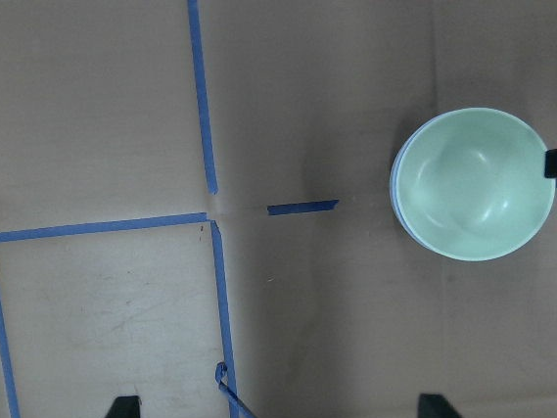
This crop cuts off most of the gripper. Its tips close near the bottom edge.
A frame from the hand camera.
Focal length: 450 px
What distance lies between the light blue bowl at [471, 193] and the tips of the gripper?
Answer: around 38.4 cm
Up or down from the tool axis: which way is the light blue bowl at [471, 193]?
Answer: up
